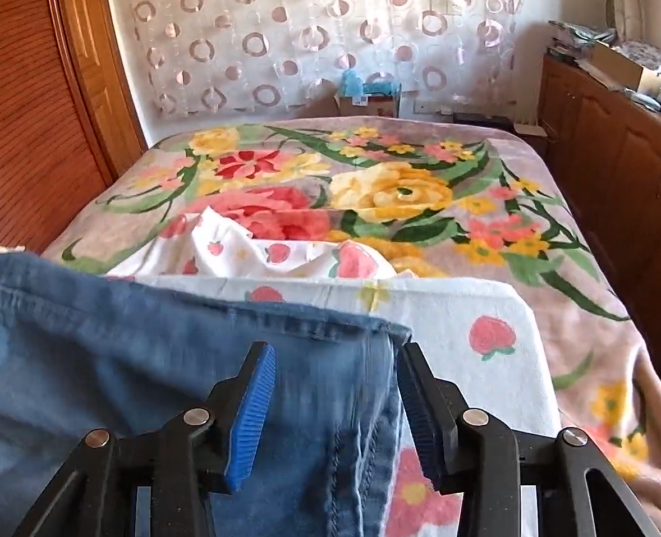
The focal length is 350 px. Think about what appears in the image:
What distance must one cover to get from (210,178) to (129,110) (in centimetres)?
129.1

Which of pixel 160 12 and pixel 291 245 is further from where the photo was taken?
pixel 160 12

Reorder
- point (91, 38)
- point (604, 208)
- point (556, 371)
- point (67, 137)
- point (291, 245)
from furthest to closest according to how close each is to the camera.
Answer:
point (91, 38) > point (604, 208) > point (67, 137) > point (291, 245) > point (556, 371)

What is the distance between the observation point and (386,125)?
44.13 inches

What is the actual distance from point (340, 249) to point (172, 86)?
177.1 cm

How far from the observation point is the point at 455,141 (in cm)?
102.7

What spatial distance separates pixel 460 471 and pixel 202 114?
83.22 inches

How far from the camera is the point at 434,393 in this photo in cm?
8.6

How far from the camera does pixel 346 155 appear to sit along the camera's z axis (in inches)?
39.05

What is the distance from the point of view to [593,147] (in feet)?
3.581

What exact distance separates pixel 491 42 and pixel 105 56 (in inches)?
80.61

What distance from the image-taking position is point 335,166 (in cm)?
94.4

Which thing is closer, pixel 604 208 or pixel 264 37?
pixel 604 208

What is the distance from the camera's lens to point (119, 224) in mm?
774

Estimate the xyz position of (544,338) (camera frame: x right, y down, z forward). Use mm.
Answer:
(336, 111, 466)

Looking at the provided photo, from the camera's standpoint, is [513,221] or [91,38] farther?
[91,38]

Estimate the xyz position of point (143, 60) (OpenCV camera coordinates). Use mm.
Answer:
(-1081, -1198, 1535)

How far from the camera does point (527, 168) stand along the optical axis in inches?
35.28

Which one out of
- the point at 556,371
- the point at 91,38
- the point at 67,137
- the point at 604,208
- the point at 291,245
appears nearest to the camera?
the point at 556,371

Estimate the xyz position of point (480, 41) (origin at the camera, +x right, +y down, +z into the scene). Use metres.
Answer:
(0.736, -1.119, 1.331)

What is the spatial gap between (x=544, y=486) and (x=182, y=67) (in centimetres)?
211.3

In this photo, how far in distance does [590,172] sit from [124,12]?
251.4 cm

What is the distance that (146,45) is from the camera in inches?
57.88
